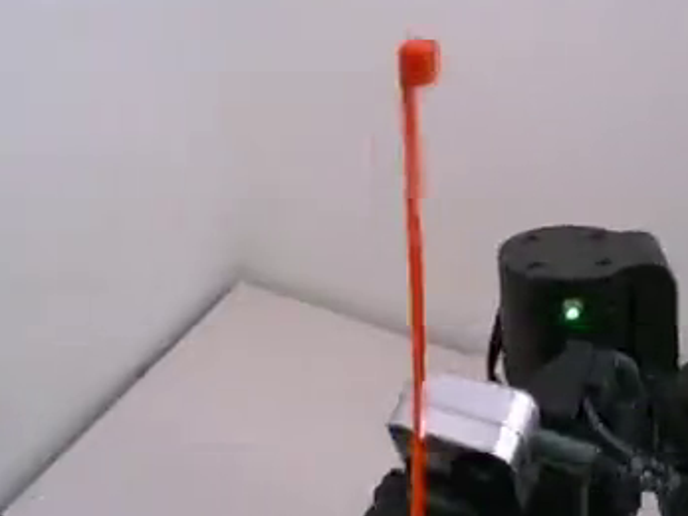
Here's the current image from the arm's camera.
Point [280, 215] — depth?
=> 1039 mm.
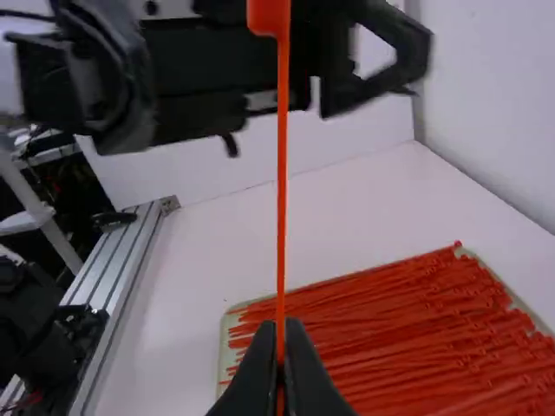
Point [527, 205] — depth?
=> 550 mm.
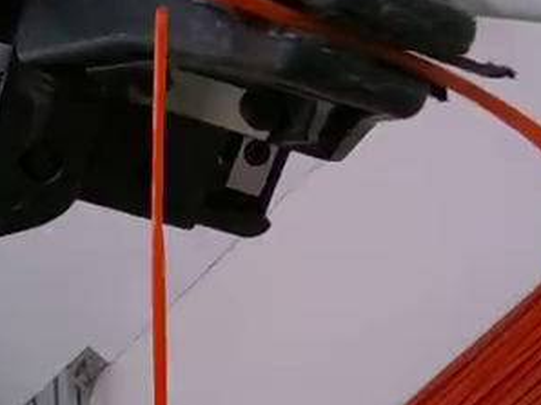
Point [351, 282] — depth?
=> 677 mm.
